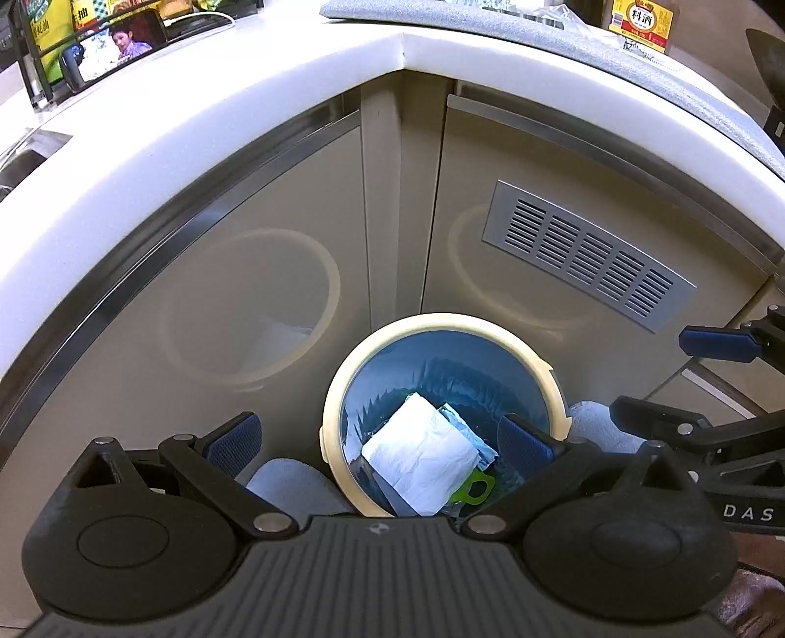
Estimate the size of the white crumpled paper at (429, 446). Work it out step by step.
Real size ≈ 13.8 cm
Edge pixels: (392, 488), (451, 423)
Size in the image = sqrt((451 - 392)^2 + (488 - 423)^2) = 88 px
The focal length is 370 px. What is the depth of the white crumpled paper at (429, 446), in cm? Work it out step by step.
Distance = focal length * real size / size in the image = 370 * 13.8 / 88 = 58.0 cm
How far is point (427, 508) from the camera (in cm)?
51.5
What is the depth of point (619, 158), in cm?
23.2
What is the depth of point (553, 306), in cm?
40.0
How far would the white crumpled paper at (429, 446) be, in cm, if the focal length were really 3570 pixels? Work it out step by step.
Distance = focal length * real size / size in the image = 3570 * 13.8 / 88 = 559.8 cm
